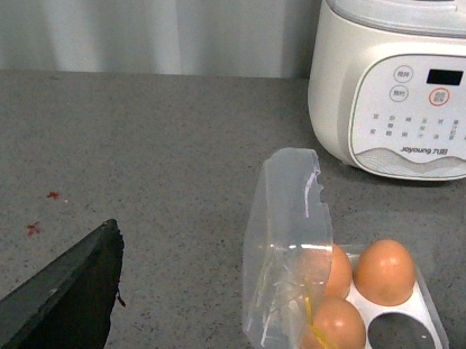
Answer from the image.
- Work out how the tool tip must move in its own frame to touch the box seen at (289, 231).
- 0.3 centimeters right, then 7.5 centimeters down, then 8.7 centimeters forward.
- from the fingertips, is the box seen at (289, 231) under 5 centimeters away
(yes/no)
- No.
